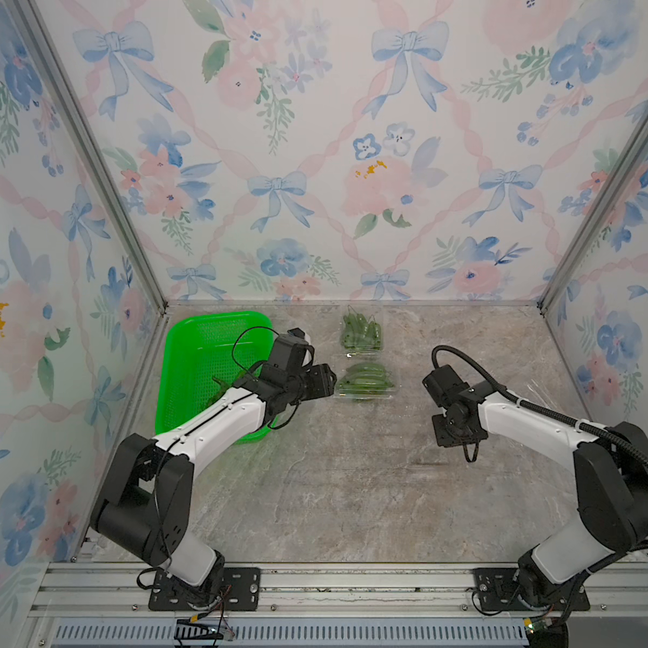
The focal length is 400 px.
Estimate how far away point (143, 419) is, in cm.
99.1
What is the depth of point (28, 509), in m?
0.723
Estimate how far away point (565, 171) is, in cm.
94.8
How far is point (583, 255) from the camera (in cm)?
108.6
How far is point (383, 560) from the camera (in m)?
0.797
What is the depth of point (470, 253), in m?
1.132
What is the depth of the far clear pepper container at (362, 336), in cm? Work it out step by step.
Edge pixels: (339, 332), (384, 341)
Real span ≈ 12.8 cm
Span in pixels = sqrt((384 - 339)^2 + (341 - 332)^2) = 46 px
Distance from the camera = focal length * real span / span in pixels = 400 * 12.8 / 46 = 111.3 cm
